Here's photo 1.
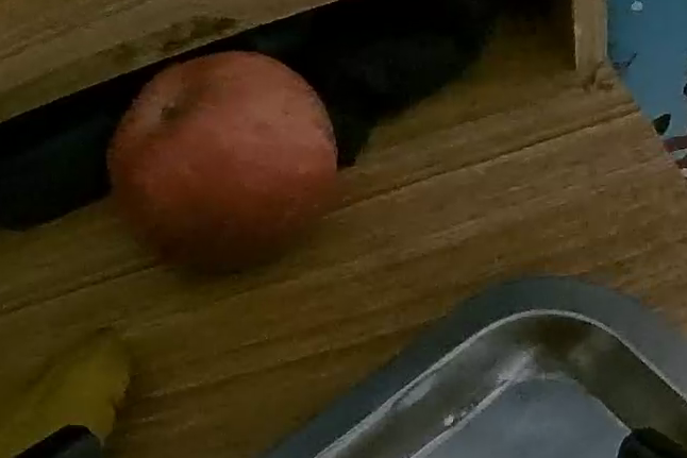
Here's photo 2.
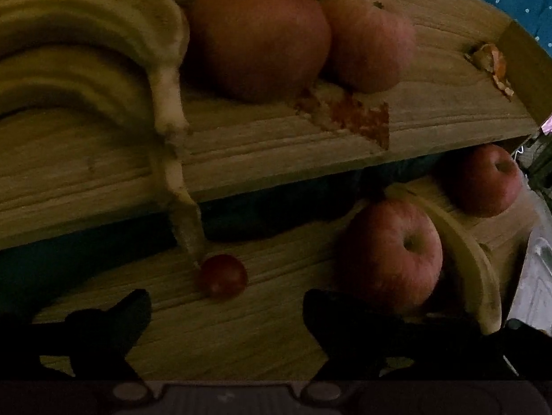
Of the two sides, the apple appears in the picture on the right.
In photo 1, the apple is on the left.
